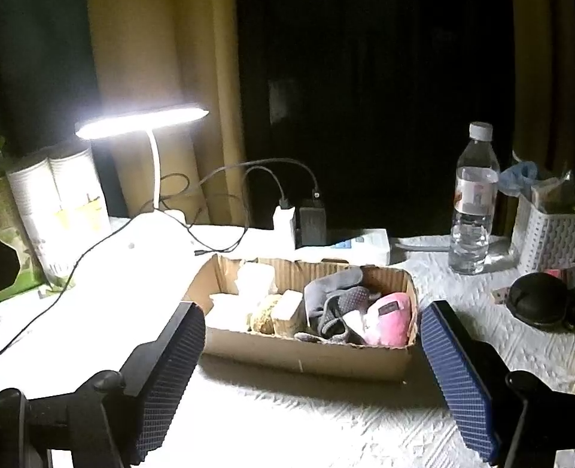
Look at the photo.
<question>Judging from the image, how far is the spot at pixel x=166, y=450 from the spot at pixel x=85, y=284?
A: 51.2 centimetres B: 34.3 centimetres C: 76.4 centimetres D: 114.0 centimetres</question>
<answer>B: 34.3 centimetres</answer>
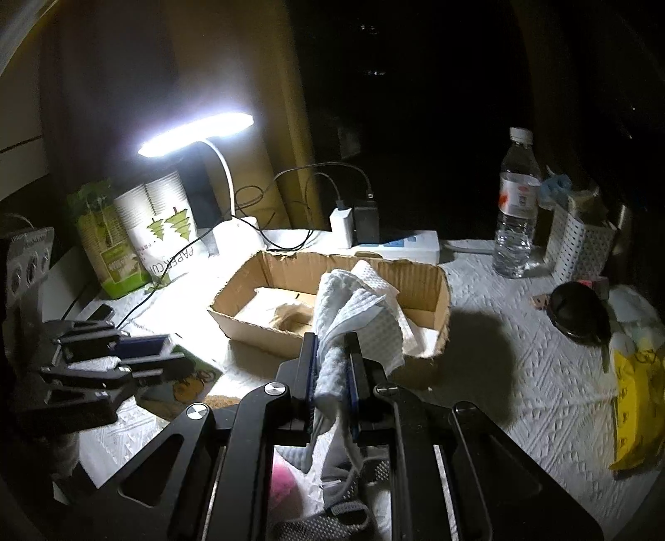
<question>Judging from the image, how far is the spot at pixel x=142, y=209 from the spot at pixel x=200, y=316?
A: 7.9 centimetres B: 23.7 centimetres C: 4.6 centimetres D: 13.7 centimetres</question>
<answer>B: 23.7 centimetres</answer>
